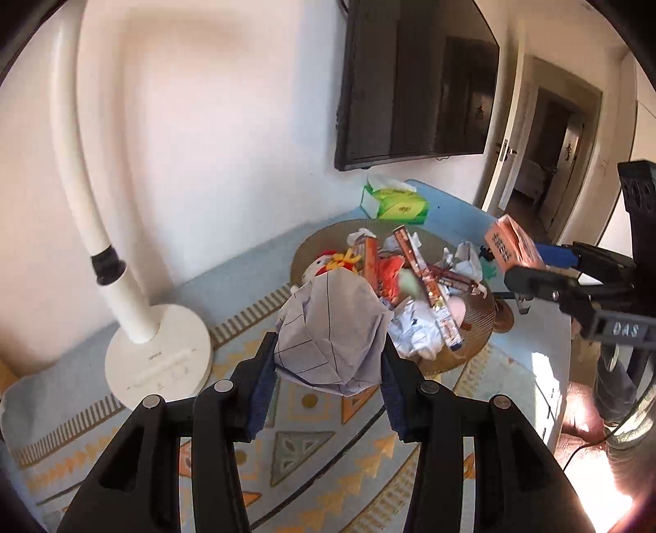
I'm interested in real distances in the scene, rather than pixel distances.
The segment joining the spot at (402,215) and the spot at (253,62) has a length of four hundred thirty-one millimetres.
From the viewpoint of this photo, the spot at (253,62) is two hundred thirty-eight millimetres away.
The spot at (431,256) lies at roughly three hundred eighty-five millimetres from the camera.
Out of the spot at (238,162) and the spot at (402,215), closest to the camera is the spot at (238,162).
Comparing how far the spot at (249,112) and the spot at (433,193) are from the camera, the farther is the spot at (433,193).
Along the camera's viewing axis, the spot at (407,471) is one hundred eighty-seven millimetres out.
A straight line from the spot at (431,256) to the spot at (433,193) would be two hundred seventy-one millimetres long.
